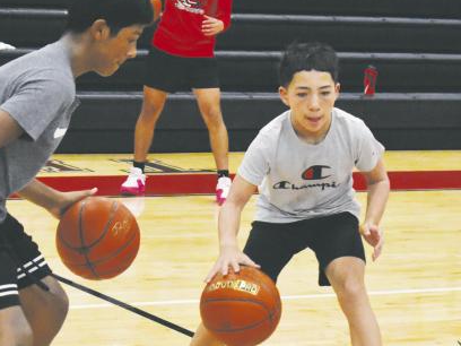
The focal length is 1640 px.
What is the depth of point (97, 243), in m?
5.227
